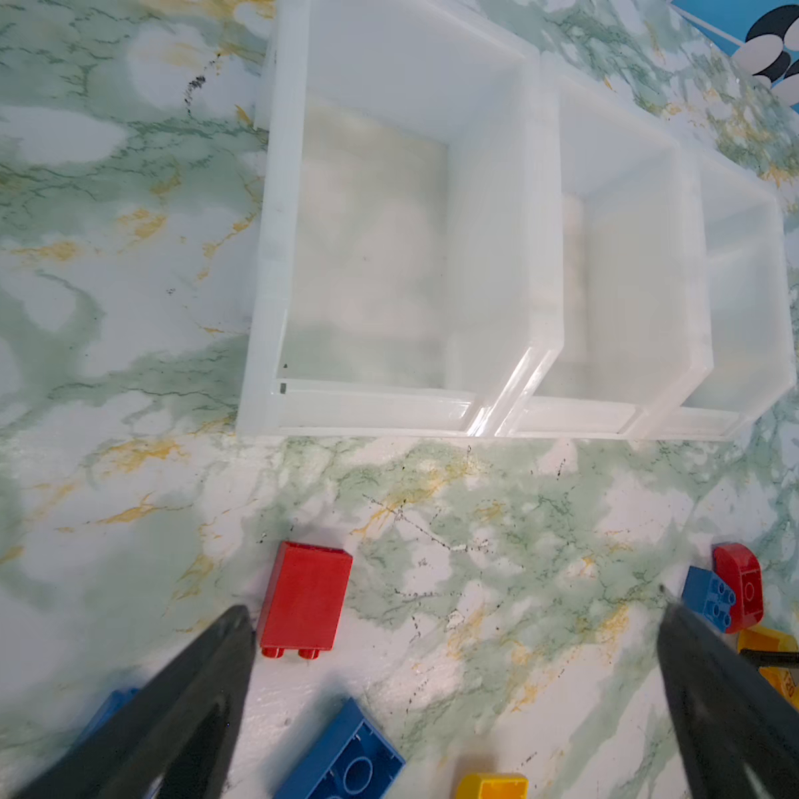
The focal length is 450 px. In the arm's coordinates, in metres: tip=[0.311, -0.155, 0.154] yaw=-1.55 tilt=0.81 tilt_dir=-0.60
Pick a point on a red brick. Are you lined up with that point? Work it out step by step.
Red brick: at (305, 598)
Spot straight below the gripper: (292, 532)
Offset right in the image ≈ 0.003 m
Offset up in the image ≈ -0.025 m
Image right, in the arm's axes = (cos(yaw), sin(yaw)) = (cos(-1.55), sin(-1.55)) = (0.021, -1.000)
Image up, in the arm's axes = (-sin(yaw), cos(yaw)) = (1.000, 0.021)
Move = offset right × image right + offset up × image up = 0.003 × (0.021, -1.000) + (-0.025) × (1.000, 0.021) = (-0.025, -0.004) m
Target = tip + move = (0.311, -0.155) + (-0.025, -0.004) = (0.286, -0.159) m
Length of the move = √((-0.025)² + (-0.004)²) = 0.025 m
Lined up (within 0.02 m)? 0.025 ≥ 0.02, so no
